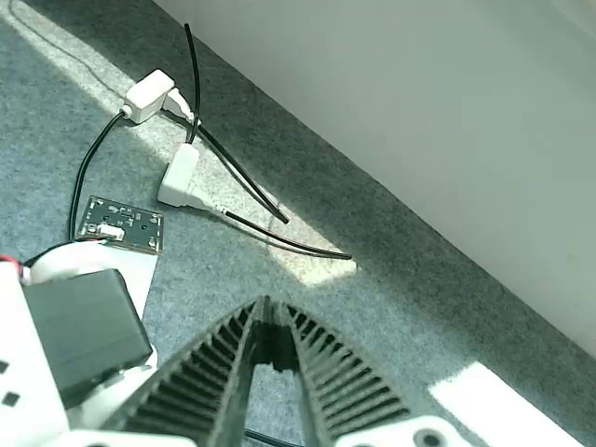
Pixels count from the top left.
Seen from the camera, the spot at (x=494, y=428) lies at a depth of 38 cm.
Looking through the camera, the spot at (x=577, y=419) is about 42 cm away.
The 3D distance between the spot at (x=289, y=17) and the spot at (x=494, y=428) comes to 42 cm.
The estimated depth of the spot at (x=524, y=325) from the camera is 45 cm.
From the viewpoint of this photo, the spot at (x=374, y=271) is 41 cm away.
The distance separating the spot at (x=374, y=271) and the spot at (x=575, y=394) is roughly 25 cm.
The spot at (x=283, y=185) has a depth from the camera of 42 cm.
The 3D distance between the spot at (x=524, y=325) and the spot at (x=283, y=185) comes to 30 cm.
